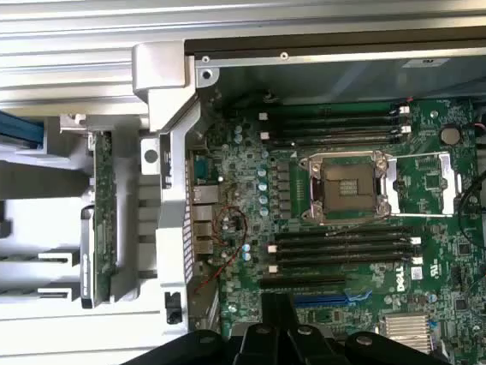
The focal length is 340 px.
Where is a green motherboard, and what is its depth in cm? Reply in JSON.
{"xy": [249, 180], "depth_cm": 36.3}
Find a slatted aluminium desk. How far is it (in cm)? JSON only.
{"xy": [78, 17], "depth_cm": 39.3}
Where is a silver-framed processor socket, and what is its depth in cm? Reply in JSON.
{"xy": [347, 188], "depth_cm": 36.1}
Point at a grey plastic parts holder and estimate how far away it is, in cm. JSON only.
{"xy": [127, 248], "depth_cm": 37.2}
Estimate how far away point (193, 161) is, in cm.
35.2
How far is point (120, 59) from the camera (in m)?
0.391
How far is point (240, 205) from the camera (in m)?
0.362
